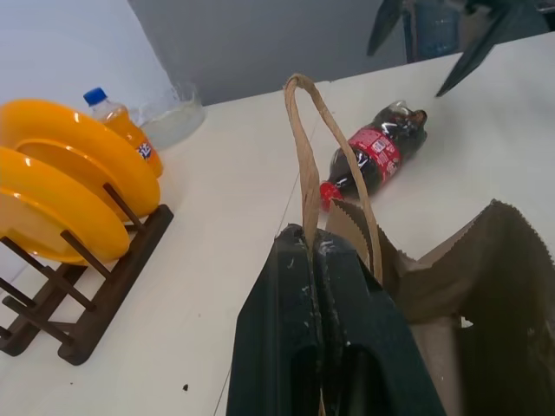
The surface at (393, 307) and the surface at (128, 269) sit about 379 mm from each other.
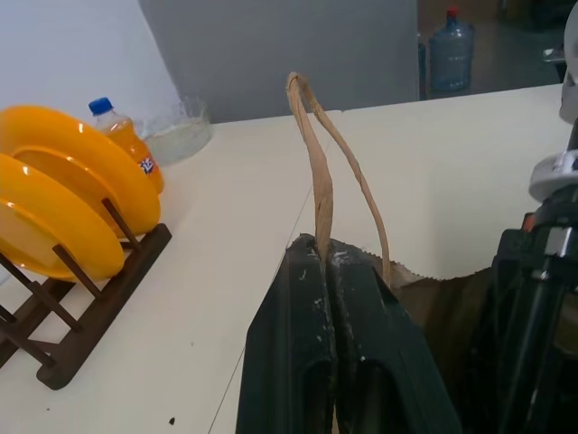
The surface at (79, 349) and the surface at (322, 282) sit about 347 mm from each other.
